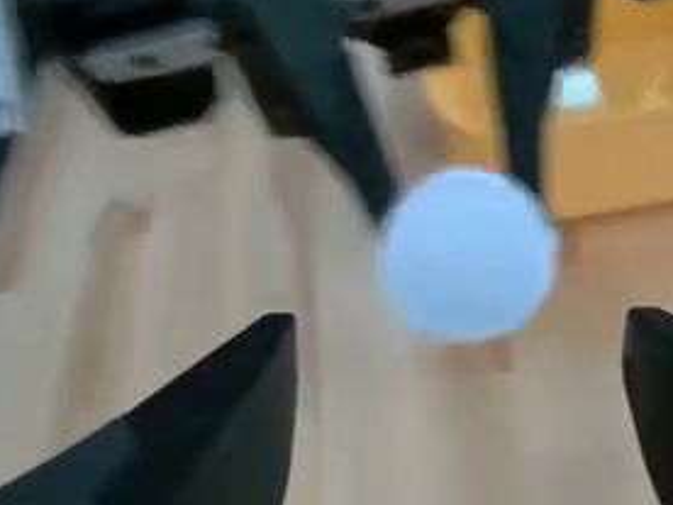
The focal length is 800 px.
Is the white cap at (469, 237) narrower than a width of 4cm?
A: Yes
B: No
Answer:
A
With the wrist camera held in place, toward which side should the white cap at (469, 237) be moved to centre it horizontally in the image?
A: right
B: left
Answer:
B
